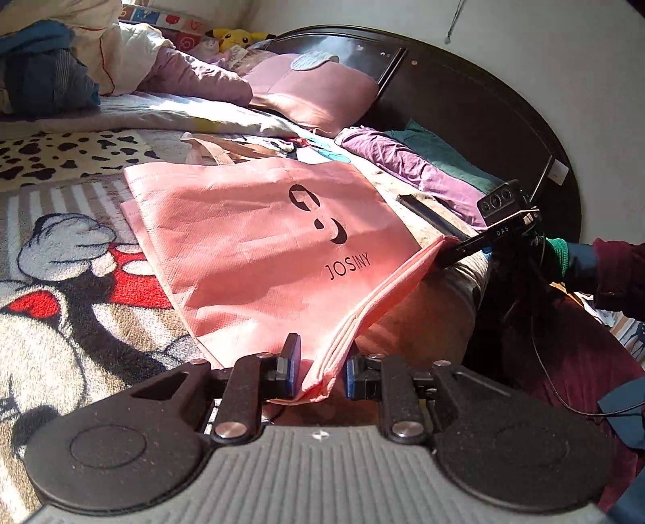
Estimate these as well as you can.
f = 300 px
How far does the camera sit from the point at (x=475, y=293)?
roughly 37.5 centimetres
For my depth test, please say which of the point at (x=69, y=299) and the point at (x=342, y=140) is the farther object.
the point at (x=342, y=140)
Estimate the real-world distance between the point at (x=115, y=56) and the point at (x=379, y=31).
roughly 115.2 centimetres
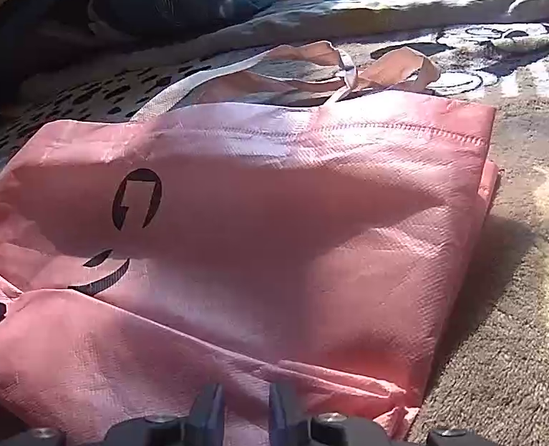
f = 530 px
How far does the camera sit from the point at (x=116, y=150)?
roughly 25.1 centimetres
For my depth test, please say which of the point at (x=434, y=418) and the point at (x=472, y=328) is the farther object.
the point at (x=472, y=328)
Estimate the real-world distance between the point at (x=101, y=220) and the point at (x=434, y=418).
roughly 16.7 centimetres
